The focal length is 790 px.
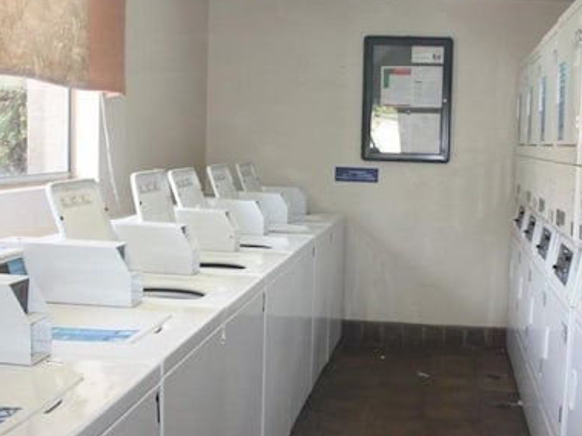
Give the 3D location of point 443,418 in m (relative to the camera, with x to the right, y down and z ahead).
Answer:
(0.83, 1.10, 4.22)

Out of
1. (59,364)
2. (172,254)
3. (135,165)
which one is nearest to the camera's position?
(59,364)

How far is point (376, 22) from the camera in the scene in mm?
5684

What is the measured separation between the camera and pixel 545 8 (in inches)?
215

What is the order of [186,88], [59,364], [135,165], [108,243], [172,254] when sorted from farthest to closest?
[186,88]
[135,165]
[172,254]
[108,243]
[59,364]

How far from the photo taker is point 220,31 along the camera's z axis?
587 cm

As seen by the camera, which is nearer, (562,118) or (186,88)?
(562,118)

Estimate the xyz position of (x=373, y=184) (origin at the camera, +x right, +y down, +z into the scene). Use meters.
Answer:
(0.61, -0.24, 5.78)

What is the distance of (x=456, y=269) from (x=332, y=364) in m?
1.24

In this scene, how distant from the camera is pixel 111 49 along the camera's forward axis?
13.3 ft

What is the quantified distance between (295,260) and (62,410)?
2.32m

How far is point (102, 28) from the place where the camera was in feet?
13.0

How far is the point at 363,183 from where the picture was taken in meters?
5.79

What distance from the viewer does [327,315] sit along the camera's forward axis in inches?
198

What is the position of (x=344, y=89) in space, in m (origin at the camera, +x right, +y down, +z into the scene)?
(0.39, -0.93, 5.77)

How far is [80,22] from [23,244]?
1.48 meters

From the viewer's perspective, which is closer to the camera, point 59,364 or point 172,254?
point 59,364

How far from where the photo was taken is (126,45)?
4.38 meters

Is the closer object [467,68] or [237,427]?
[237,427]

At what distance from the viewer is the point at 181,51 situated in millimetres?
5322

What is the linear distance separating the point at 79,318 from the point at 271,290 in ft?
3.34

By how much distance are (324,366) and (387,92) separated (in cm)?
202

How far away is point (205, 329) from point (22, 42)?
1.59 m
